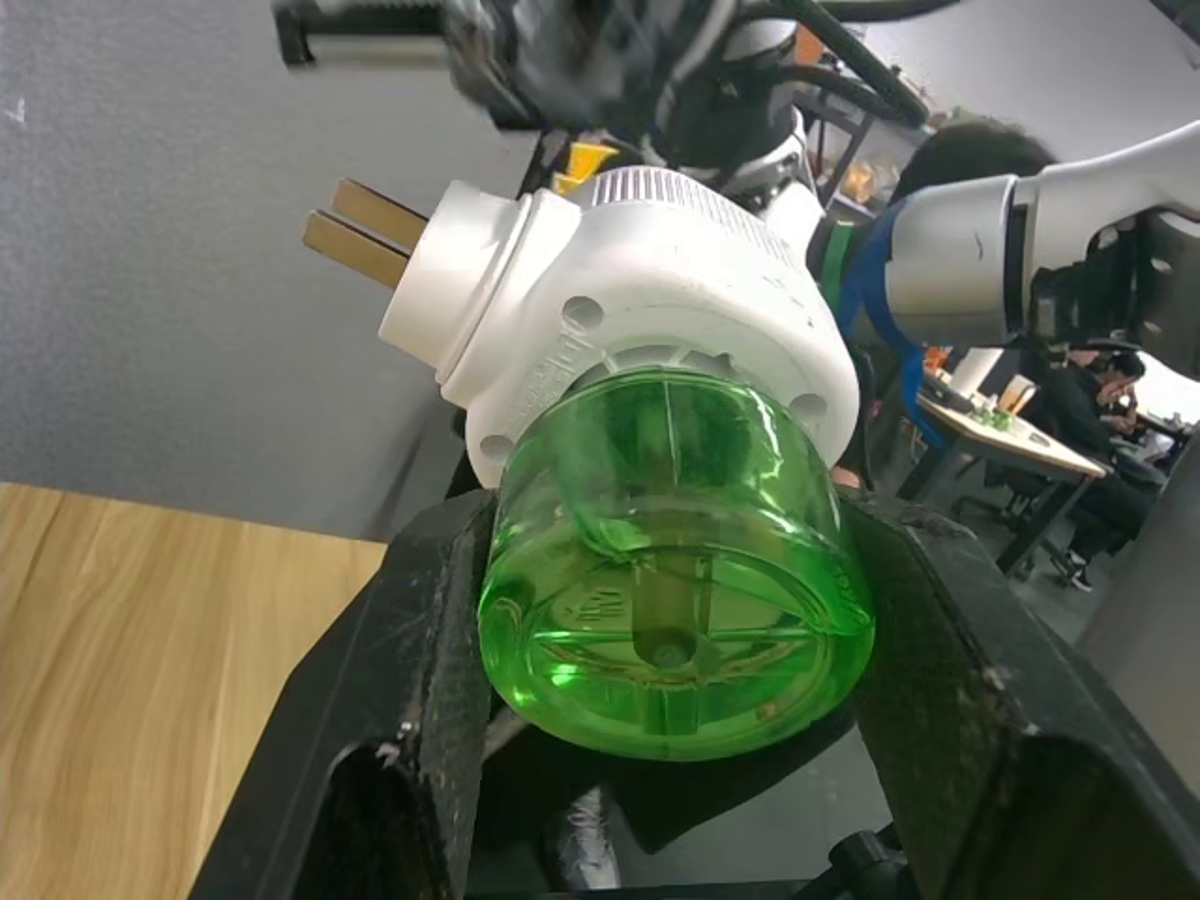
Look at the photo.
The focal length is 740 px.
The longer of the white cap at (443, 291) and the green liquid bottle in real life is the green liquid bottle.
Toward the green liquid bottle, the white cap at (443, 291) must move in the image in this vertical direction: down.
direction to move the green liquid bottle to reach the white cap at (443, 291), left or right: left
